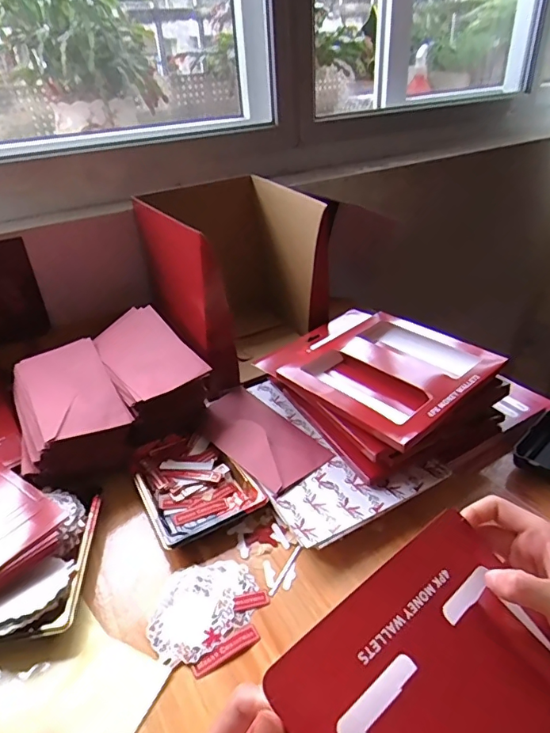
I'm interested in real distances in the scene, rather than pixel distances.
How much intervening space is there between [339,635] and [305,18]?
0.885 meters

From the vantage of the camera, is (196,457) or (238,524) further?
(196,457)

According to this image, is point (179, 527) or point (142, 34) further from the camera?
point (142, 34)

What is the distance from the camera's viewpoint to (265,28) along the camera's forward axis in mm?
772

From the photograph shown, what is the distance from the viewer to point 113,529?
0.518 m

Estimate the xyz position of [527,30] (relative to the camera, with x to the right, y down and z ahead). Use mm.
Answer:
(538, -717, 1033)

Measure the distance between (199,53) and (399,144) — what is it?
1.925 feet

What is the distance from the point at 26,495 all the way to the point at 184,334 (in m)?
0.316

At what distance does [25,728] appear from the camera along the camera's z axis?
1.171 feet

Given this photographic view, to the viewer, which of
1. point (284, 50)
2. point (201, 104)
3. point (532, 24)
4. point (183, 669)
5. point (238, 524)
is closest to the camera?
point (183, 669)

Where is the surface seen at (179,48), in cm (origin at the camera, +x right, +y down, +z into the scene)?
(-24.5, -81.5, 124.2)

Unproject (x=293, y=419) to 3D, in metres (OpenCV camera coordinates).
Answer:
(0.023, 0.067, 0.607)

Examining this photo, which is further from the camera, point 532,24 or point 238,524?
point 532,24

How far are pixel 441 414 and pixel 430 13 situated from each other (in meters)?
1.433

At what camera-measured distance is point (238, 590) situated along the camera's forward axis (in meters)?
0.441

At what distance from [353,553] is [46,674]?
28.0 centimetres

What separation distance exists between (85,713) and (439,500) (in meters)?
0.364

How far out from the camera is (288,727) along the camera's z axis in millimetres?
250

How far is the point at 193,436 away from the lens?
604 mm

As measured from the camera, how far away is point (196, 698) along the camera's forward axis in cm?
36.8

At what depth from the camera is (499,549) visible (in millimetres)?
372

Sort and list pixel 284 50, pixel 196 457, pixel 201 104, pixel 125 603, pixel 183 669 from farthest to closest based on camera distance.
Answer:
pixel 201 104 → pixel 284 50 → pixel 196 457 → pixel 125 603 → pixel 183 669

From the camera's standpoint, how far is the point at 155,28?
1.186 m
